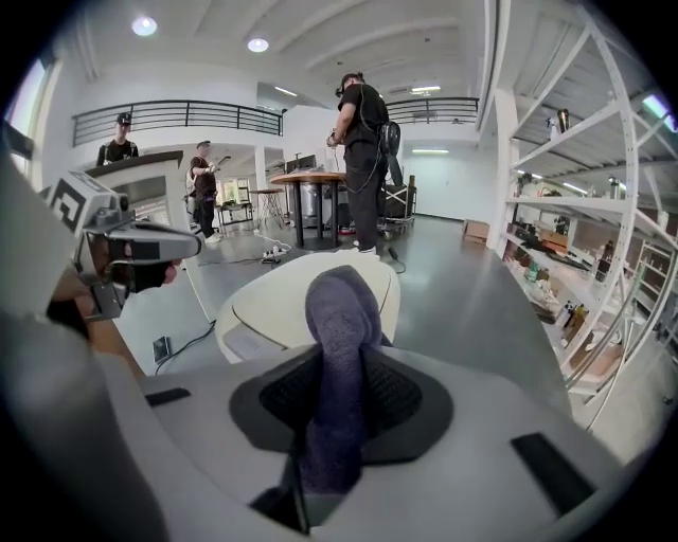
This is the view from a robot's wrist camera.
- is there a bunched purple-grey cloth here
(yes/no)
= Yes.
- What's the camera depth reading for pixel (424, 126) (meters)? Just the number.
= 3.23
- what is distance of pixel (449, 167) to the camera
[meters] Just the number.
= 4.01
